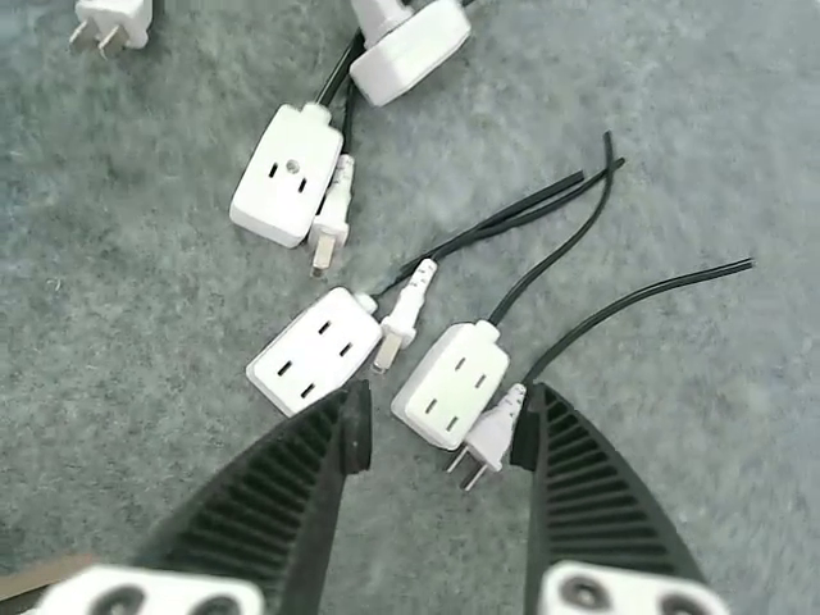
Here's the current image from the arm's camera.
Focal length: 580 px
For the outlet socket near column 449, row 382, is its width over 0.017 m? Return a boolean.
True

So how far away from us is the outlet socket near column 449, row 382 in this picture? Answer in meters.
About 0.234 m.

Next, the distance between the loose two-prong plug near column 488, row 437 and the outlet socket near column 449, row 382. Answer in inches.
About 1.3 in.

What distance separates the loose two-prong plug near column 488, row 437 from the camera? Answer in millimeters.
About 246 mm.

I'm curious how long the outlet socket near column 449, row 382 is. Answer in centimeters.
About 5.6 cm.

